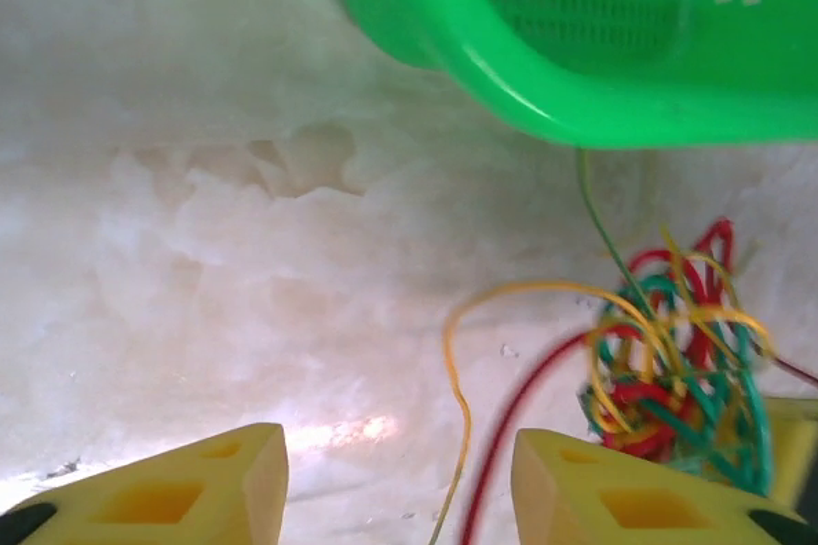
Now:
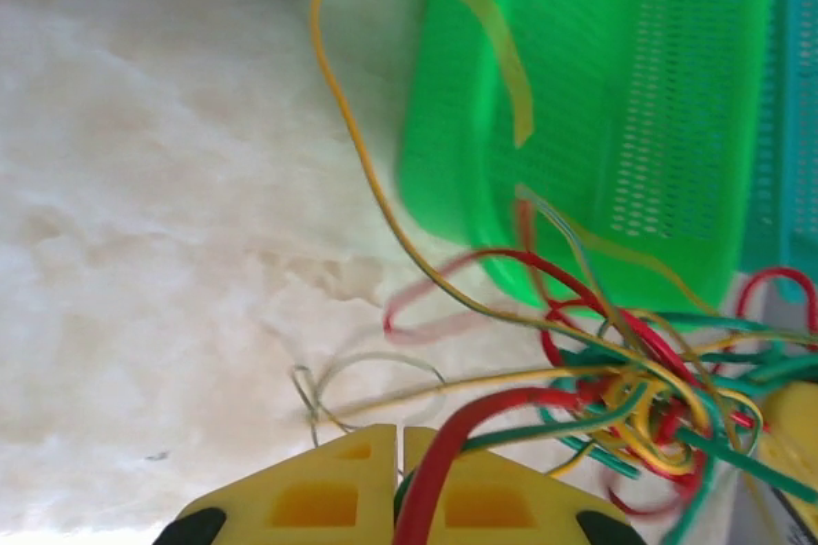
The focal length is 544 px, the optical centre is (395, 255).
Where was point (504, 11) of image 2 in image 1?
out of view
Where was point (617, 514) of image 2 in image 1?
on the gripper
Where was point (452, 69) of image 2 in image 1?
out of view
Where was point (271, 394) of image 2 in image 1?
[217, 351]
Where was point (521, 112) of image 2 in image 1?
out of view
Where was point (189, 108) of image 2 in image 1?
out of view
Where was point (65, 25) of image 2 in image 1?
out of view
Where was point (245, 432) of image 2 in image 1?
[192, 410]
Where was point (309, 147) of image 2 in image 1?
out of view
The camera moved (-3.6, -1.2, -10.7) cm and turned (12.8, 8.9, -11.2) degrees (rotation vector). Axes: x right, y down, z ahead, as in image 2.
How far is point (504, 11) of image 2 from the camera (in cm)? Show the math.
Same point in image 1: out of view, so can't triangulate
Estimated depth ≈ 21.9 cm
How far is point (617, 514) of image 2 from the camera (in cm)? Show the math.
Same point in image 1: it moves with the camera, so can't triangulate
Estimated depth ≈ 6.4 cm
